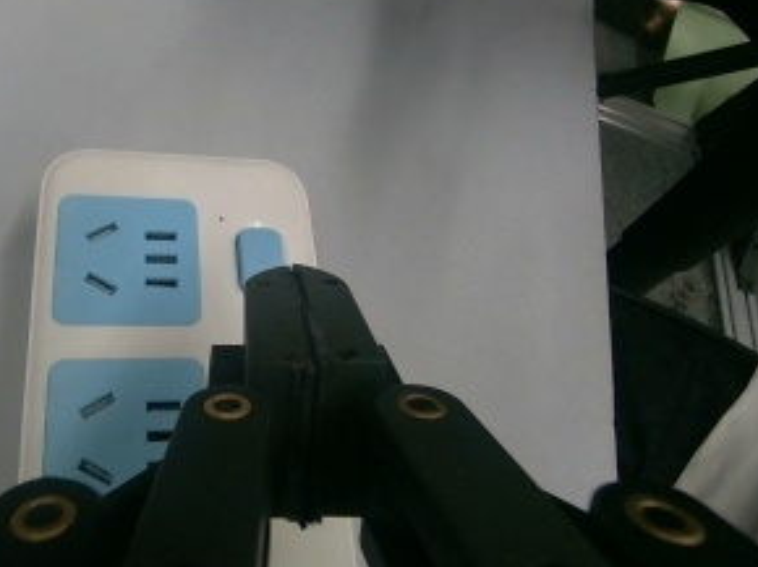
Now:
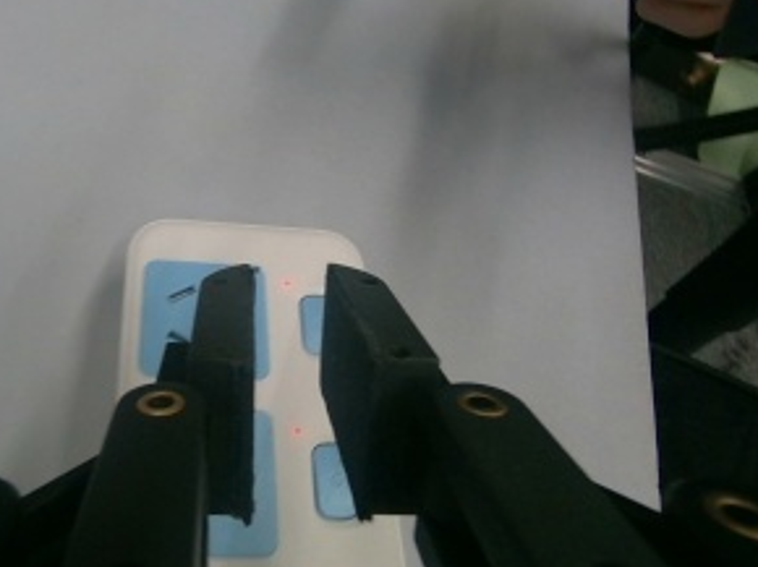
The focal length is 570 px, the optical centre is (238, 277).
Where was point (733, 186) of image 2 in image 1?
[685, 132]
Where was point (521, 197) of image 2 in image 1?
[479, 129]
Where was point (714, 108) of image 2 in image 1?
[671, 53]
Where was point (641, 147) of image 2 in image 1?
[601, 91]
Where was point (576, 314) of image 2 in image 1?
[533, 251]
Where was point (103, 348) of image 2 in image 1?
[22, 297]
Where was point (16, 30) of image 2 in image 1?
out of view
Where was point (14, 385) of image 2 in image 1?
out of view
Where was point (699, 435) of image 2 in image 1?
[649, 372]
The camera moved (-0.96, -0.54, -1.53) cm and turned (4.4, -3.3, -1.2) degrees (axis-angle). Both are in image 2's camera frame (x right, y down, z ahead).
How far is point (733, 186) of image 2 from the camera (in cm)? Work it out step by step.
Match in image 1: (685, 132)
Lens distortion: small
Corrected for the turn = (685, 132) rotated by (-4.4, 3.3, 1.2) degrees = (735, 182)
Parallax in y = 182 − 186 = -4 px, too small to triangulate
Estimated depth ≈ 114.2 cm
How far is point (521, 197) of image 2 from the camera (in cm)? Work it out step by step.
Match in image 1: (479, 129)
Lens distortion: small
Corrected for the turn = (479, 129) rotated by (-4.4, 3.3, 1.2) degrees = (517, 177)
Parallax in y = 177 − 197 = -20 px
Pixels from centre = 177 − 277 = -100 px
Depth = (focal length × move down − pixels from centre × move ahead) ÷ parallax = (570 × (-0.54) − (-100) × (-1.53)) ÷ (-20) = (-307.8 − 153) ÷ (-20) = -460.8 ÷ (-20) = 23.0 cm
